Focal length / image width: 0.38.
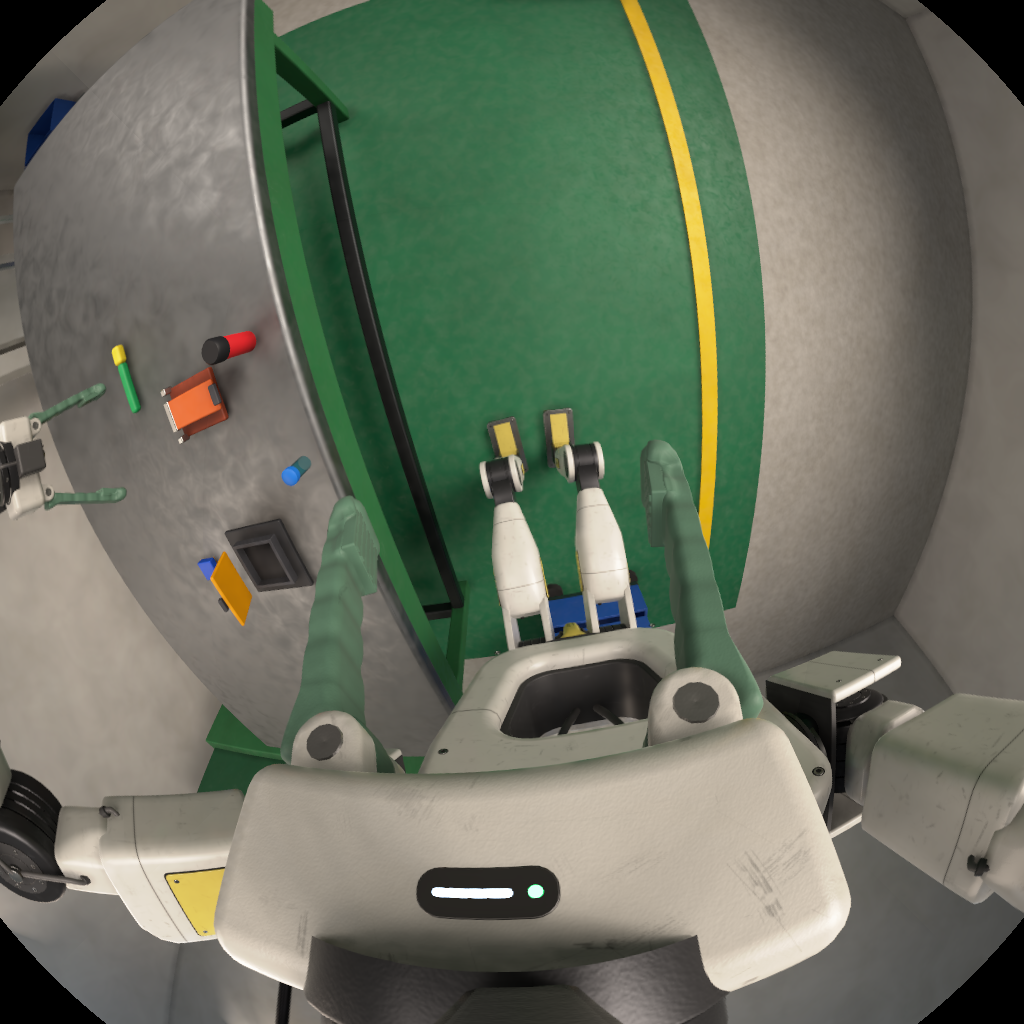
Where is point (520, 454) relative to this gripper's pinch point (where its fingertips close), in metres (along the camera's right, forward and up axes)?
(0.036, 1.275, 0.207)

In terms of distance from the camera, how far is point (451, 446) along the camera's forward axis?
4.766ft

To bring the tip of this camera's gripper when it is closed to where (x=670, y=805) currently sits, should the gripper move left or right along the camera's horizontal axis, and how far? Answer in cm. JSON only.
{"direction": "right", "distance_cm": 2.6}

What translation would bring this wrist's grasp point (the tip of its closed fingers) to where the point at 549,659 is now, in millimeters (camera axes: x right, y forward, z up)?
(67, 446, -252)

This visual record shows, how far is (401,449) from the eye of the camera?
1.260 meters

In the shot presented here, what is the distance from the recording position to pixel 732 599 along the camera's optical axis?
1.919 metres

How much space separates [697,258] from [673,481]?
143.5 centimetres

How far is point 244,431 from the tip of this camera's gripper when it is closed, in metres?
0.621

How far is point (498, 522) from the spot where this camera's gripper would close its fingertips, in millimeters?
708

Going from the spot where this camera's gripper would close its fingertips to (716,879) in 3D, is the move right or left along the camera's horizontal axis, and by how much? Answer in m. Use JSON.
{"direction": "right", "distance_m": 0.030}

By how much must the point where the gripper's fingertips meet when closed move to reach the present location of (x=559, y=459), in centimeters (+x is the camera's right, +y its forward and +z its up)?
(13.6, 90.3, 13.9)

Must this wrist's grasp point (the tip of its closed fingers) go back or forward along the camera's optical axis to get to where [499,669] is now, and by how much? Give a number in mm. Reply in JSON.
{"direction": "forward", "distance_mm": 419}

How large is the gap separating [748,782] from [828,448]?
2.123 metres

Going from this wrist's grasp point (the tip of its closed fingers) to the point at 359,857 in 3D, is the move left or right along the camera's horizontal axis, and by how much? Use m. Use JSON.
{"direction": "left", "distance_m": 0.018}

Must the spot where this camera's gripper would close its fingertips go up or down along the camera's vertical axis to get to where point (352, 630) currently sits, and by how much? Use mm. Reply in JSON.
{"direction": "down", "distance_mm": 45}

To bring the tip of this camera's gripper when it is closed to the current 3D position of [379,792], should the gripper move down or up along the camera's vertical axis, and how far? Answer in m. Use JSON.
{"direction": "down", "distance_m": 0.051}

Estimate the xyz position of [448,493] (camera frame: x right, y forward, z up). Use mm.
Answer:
(-252, 1551, 74)

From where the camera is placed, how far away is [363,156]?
2.910ft

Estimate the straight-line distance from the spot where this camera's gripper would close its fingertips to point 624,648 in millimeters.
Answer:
523

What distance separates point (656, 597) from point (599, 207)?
1.741 meters
